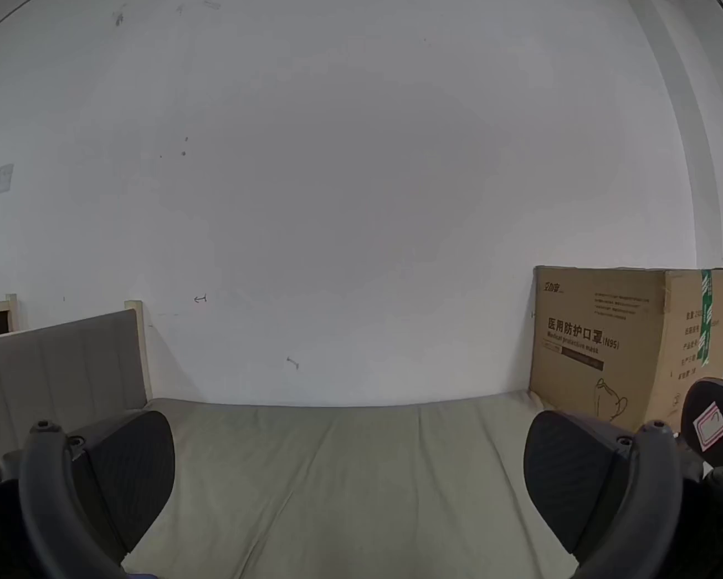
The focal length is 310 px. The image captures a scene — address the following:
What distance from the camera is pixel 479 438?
82.1 centimetres

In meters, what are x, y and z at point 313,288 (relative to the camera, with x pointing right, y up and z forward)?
(-0.163, 0.002, 1.058)

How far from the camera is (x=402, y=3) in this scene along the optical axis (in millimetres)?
980

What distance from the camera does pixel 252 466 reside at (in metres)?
0.687

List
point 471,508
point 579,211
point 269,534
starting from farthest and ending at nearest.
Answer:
1. point 579,211
2. point 471,508
3. point 269,534

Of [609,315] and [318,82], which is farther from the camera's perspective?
[318,82]

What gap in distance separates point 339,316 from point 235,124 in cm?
79.8

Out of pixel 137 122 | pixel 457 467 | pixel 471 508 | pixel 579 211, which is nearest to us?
pixel 471 508

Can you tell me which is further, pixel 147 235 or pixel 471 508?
pixel 147 235

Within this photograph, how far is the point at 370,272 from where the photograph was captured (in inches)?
42.05

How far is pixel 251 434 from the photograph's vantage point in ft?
2.789

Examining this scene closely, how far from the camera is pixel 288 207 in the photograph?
3.371ft

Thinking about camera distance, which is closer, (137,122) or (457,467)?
(457,467)

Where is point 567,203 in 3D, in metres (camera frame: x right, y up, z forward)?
(0.864, 0.343, 1.104)

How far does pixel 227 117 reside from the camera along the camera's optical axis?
98.0 cm

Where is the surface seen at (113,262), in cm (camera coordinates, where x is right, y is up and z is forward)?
(-97.7, 9.0, 98.8)

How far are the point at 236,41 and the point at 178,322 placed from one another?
1.152 metres

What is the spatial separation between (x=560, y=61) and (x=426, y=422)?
168.3cm

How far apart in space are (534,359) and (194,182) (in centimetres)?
146.5

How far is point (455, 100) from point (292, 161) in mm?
668

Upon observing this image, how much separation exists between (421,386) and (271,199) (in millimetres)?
856

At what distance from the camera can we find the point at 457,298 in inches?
43.35

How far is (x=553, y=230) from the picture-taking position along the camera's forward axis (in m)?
1.108
